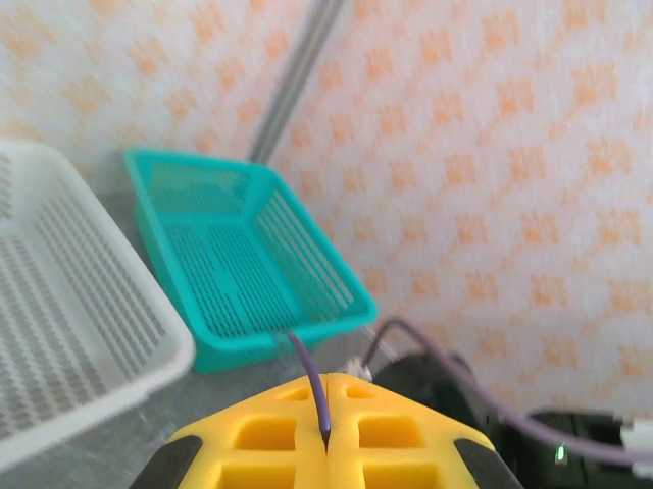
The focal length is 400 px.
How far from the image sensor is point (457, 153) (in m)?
0.614

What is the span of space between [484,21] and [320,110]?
296 mm

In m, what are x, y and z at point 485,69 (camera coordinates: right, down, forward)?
(0.234, -0.251, 0.569)

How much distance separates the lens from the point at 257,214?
71.8 centimetres

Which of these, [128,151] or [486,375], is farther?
[486,375]

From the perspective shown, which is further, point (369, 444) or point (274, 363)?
point (274, 363)

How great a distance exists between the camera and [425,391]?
0.265 metres

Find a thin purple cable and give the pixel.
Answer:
[311, 377]

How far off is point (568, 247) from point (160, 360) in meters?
0.537

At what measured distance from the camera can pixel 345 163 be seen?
2.389 feet

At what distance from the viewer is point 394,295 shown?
0.725 meters

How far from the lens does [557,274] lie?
56.9 centimetres

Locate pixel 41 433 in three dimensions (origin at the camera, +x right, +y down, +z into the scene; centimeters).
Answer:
(-18.2, 12.2, 25.8)

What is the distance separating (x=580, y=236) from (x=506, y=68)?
0.254 metres

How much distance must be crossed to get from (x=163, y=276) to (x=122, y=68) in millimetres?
277

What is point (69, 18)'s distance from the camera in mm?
430

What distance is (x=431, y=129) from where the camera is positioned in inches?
24.80

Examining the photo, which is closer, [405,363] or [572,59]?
[405,363]
